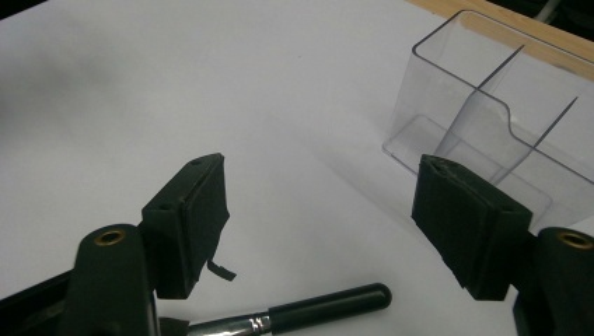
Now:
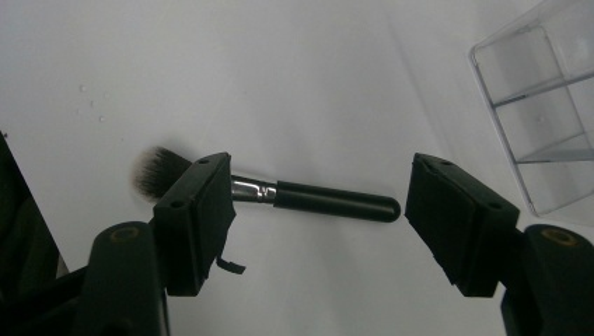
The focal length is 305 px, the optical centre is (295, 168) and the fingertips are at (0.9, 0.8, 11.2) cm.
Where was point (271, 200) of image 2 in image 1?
[268, 330]
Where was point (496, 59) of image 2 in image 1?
[403, 144]
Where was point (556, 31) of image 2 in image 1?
[433, 113]
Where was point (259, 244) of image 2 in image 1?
out of view
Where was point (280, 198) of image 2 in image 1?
[275, 323]
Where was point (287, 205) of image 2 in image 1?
[285, 327]
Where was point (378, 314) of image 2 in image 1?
out of view
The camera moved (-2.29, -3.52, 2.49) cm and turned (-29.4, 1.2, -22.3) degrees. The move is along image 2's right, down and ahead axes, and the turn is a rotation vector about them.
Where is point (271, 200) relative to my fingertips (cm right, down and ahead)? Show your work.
In image 1: (268, 330)
Lens distortion: small
With the camera's turn undone = (268, 330) rotated by (29.4, -1.2, 22.3) degrees = (240, 144)
Disparity in y = 144 - 200 = -56 px
Pixels from centre = 144 - 168 = -24 px
Depth = (focal length × move down - pixels from centre × move ahead) / disparity = (305 × (-3.52) - (-24) × 2.49) / (-56) = (-1073.6 - (-59.76)) / (-56) = -1013.84 / (-56) = 18.1 cm
Right of the camera = (x - centre x) × depth / focal length = (271 - 295) × 18.1 / 305 = -1.4 cm
Down from the camera = (y - centre y) × depth / focal length = (200 - 168) × 18.1 / 305 = 1.9 cm
Offset = (right, down, depth) - fingertips = (-1.4, 1.9, 18.1) - (0.9, 0.8, 11.2) = (-2.3, 1.1, 6.9) cm
Between the fingers? no
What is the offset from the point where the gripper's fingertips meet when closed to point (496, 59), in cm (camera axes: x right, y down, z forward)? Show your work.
In image 1: (403, 144)
Lens distortion: small
With the camera's turn undone = (403, 144) rotated by (29.4, -1.2, 22.3) degrees = (446, 22)
Disparity in x = 446 - 496 = -50 px
Pixels from centre = 446 - 295 = 151 px
Depth = (focal length × move right - pixels from centre × move ahead) / disparity = (305 × (-2.29) - 151 × 2.49) / (-50) = (-698.45 - 375.99) / (-50) = -1074.44 / (-50) = 21.5 cm
Right of the camera ≈ 14.4 cm
Down from the camera ≈ -7.8 cm
Offset = (right, down, depth) - fingertips = (14.4, -7.8, 21.5) - (0.9, 0.8, 11.2) = (13.5, -8.6, 10.3) cm
Between the fingers? no
